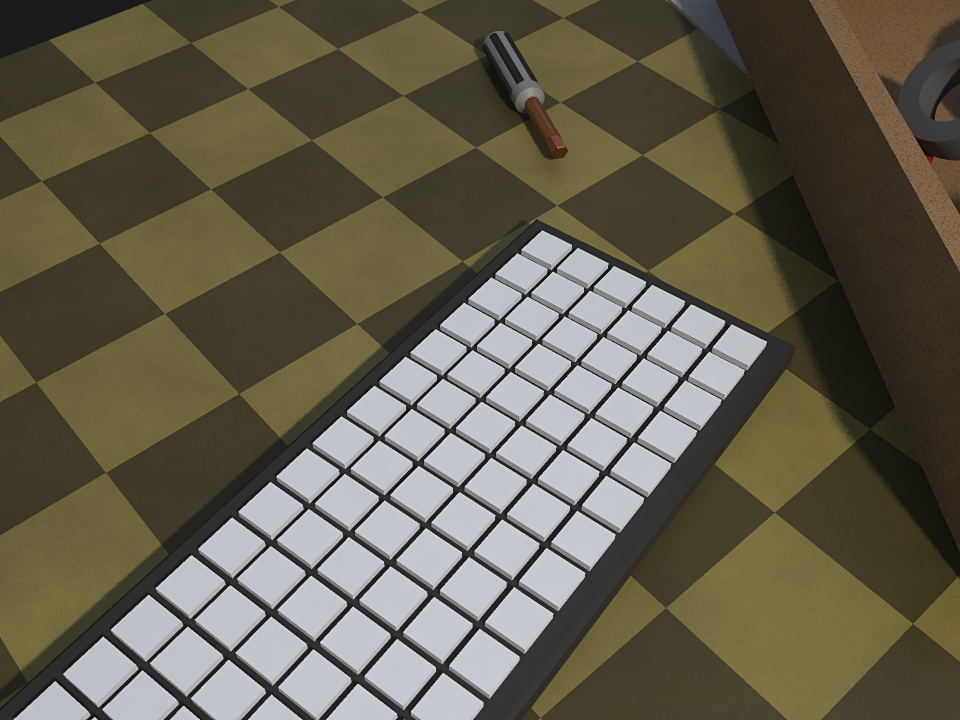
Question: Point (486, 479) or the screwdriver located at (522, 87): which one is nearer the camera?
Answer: Point (486, 479)

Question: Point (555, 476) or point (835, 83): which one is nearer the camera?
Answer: Point (555, 476)

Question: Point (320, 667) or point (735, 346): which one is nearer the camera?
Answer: Point (320, 667)

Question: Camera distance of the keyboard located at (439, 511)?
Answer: 37.5 centimetres

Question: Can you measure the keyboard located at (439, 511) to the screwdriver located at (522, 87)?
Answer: 26.1 centimetres

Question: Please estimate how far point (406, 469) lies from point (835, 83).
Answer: 25.6 centimetres

